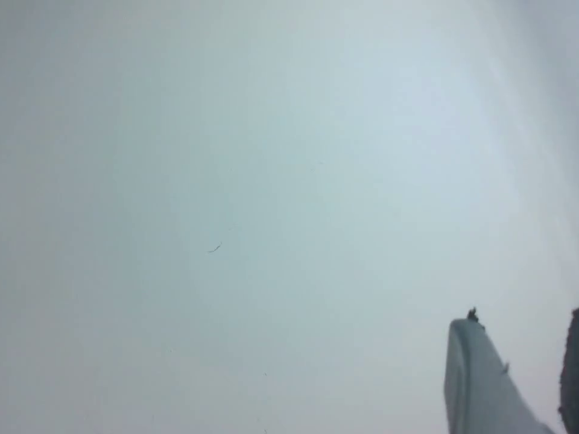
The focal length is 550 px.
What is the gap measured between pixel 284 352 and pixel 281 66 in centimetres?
40.7

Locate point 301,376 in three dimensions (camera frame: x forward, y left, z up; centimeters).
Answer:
(73.9, -1.7, -21.7)

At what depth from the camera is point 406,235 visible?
76.3 cm

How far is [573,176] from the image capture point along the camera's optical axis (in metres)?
0.760

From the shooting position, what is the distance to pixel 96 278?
766 mm

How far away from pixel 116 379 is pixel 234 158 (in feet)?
1.126

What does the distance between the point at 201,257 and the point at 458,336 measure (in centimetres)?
68.6

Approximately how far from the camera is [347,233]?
767 millimetres

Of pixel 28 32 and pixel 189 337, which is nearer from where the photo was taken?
pixel 189 337

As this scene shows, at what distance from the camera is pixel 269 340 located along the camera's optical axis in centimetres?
75.0

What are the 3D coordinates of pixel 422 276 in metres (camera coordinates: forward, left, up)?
(0.753, -0.185, -0.083)

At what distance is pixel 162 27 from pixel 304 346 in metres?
0.499

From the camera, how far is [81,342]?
2.477 feet

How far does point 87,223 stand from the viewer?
775 mm

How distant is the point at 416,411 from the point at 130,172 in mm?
510

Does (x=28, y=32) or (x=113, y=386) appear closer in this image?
(x=113, y=386)

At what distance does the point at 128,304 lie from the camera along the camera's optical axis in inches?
29.96

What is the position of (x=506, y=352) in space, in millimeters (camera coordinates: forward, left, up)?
(721, -290, -182)

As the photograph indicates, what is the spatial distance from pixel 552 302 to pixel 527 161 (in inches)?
7.84

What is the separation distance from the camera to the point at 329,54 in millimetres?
798
